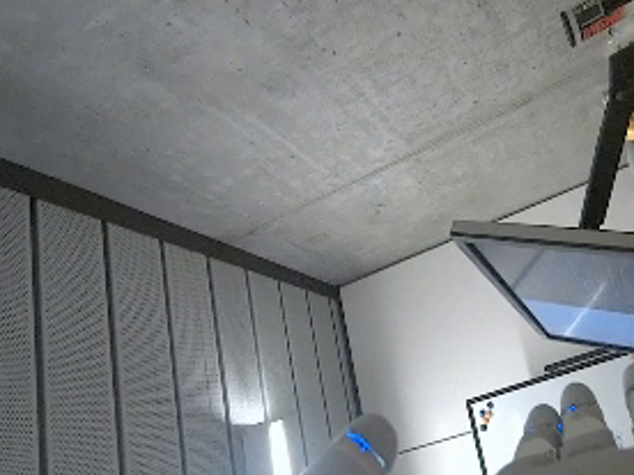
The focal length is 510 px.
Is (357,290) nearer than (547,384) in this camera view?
No

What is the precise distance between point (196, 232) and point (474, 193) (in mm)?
1136

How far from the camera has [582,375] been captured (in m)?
1.759

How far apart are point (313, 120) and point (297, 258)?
0.951m

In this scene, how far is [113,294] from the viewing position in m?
1.814

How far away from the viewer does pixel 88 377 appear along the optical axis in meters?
1.632

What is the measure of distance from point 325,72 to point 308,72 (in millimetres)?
43

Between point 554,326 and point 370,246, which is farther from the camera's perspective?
point 370,246

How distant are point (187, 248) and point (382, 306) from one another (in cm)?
102.8

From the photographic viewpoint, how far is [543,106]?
67.92 inches

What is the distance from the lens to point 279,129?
1716 mm

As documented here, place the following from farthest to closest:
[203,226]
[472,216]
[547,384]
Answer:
1. [472,216]
2. [203,226]
3. [547,384]

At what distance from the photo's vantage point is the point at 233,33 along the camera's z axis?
1.397 metres

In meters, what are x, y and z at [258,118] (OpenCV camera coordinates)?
(-0.145, -0.309, 1.664)

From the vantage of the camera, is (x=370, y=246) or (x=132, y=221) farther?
(x=370, y=246)

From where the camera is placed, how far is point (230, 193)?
1.993 metres

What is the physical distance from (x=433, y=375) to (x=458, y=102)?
131.4 centimetres

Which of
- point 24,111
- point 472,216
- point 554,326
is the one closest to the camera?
point 554,326

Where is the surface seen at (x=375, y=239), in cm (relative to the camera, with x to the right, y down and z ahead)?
(28.9, 1.2, 247.8)

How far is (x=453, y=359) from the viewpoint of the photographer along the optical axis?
243.0cm

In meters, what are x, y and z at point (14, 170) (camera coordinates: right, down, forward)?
(-0.784, -0.144, 1.740)

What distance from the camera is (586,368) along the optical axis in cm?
175.5

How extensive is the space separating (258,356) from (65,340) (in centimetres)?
74.9
